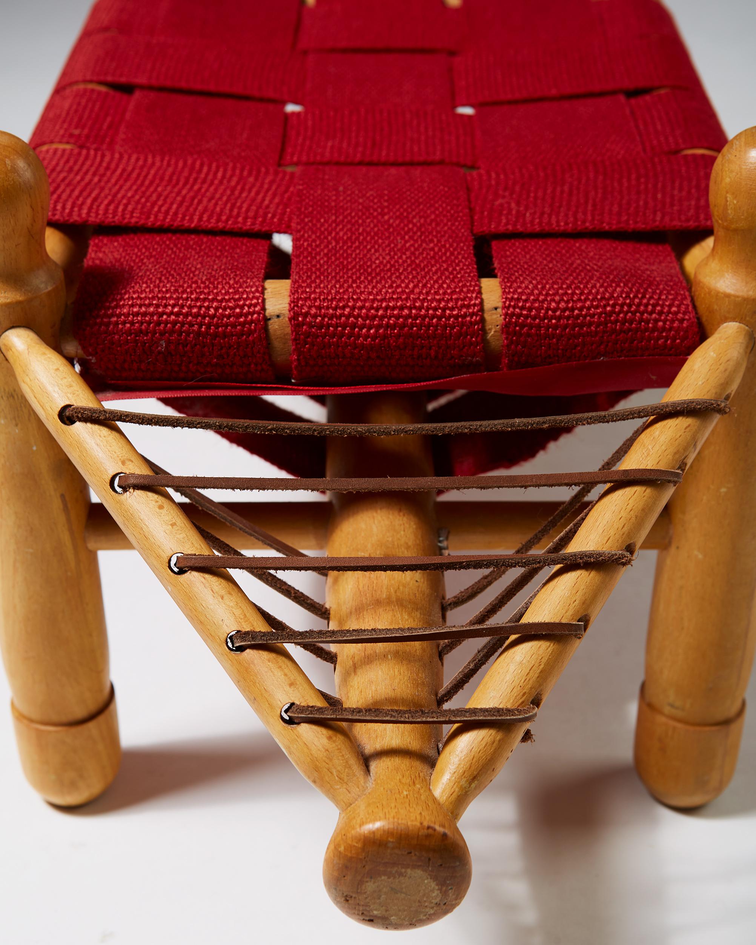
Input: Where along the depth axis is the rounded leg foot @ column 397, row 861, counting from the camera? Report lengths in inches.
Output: 26.7
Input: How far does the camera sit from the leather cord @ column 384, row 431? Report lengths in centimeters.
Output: 78.0
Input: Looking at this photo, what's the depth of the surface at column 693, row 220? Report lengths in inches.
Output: 34.4
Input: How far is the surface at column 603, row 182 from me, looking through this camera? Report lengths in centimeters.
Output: 90.1
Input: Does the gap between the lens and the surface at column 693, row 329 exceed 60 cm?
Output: yes
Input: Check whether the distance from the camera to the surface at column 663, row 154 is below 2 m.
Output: yes
